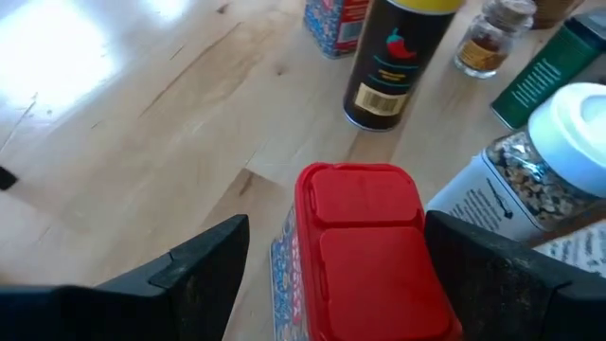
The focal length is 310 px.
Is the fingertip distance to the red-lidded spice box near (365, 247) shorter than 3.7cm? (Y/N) Y
